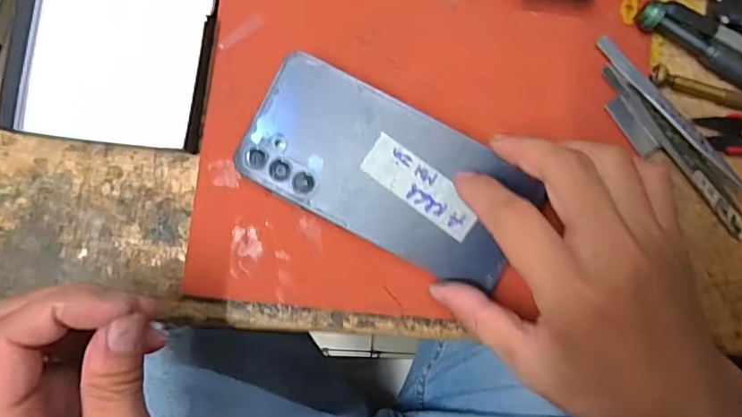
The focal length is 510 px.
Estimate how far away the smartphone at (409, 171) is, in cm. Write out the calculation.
Opposite edges: (247, 126), (507, 262)
Real span parallel to the image plane ≈ 15.8 cm
Apparent span = √((507 - 247)² + (262 - 126)²) = 293 px
Distance = focal length · real span / apparent span = 510 · 15.8 / 293 = 27.5 cm
